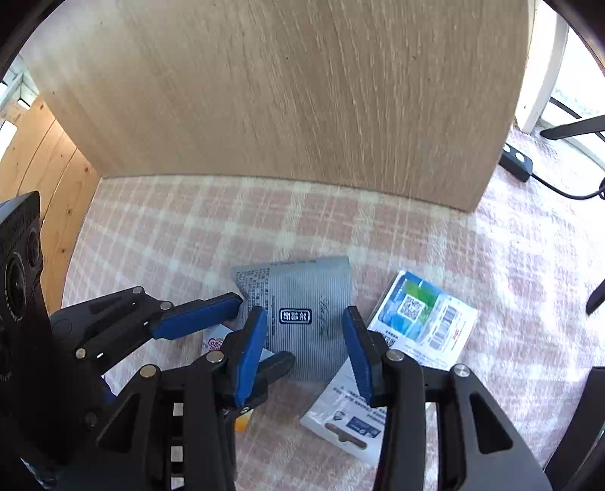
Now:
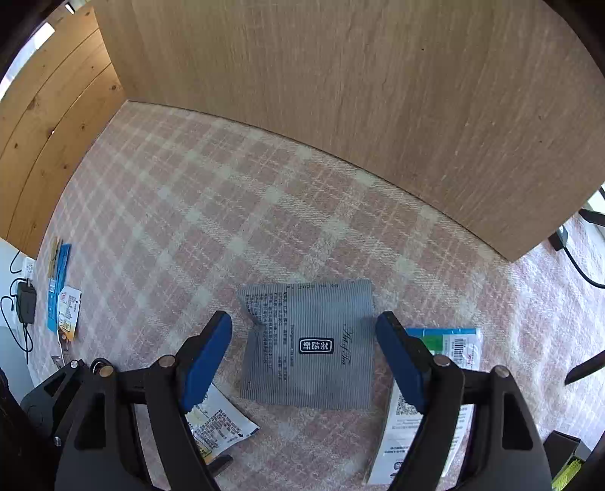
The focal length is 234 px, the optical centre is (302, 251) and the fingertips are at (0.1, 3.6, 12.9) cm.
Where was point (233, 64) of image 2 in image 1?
[168, 128]
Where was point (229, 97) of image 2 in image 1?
[176, 156]
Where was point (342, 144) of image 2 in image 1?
[271, 165]
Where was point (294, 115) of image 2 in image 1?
[227, 154]
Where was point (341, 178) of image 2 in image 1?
[282, 194]
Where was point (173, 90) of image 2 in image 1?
[134, 161]
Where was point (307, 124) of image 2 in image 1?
[239, 158]
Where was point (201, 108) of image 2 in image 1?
[160, 171]
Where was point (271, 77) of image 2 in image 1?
[198, 130]
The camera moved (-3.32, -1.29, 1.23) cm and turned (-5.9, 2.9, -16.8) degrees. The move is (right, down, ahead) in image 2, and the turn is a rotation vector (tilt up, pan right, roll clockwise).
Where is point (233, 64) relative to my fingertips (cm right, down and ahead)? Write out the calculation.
Same point in image 1: (168, 128)
Lens distortion: too large to triangulate
Depth by eye ≈ 11.9 cm
Right of the camera ≈ -4.9 cm
Down from the camera ≈ -13.2 cm
From the fingertips = (right, down, depth) − fingertips = (-4.9, -13.2, 11.9) − (0.1, 3.6, 12.9) = (-5.0, -16.8, -1.0) cm
Would closing now pinch that exact spot? no
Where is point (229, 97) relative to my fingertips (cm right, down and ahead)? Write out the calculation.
Same point in image 1: (176, 156)
Lens distortion: too large to triangulate
Depth by eye ≈ 15.2 cm
Right of the camera ≈ -5.9 cm
Down from the camera ≈ -12.5 cm
From the fingertips = (right, down, depth) − fingertips = (-5.9, -12.5, 15.2) − (0.1, 3.6, 12.9) = (-6.0, -16.1, 2.3) cm
Would closing now pinch that exact spot? no
